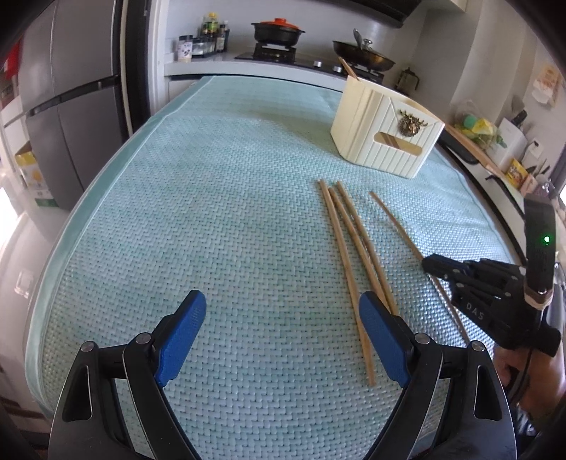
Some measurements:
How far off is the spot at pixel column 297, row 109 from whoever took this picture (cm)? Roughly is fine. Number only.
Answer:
45
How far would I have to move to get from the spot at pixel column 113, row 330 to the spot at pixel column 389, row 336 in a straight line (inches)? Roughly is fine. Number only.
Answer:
7
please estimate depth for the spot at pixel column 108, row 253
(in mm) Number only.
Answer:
156
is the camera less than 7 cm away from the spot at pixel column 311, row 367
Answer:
No
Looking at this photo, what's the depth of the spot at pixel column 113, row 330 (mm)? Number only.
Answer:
118
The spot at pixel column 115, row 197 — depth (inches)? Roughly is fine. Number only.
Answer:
8
